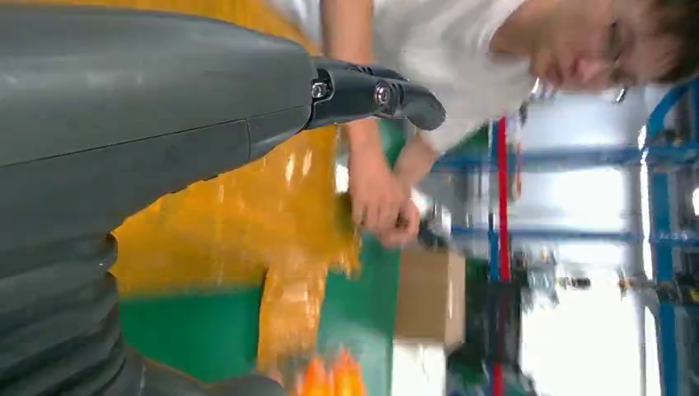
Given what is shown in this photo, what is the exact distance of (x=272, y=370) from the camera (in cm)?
39.6

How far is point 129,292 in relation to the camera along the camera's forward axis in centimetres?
26.6

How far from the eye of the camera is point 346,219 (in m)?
0.542

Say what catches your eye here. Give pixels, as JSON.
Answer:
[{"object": "yellow sheet", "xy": [248, 222]}]

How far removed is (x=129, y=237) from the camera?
26.2 cm
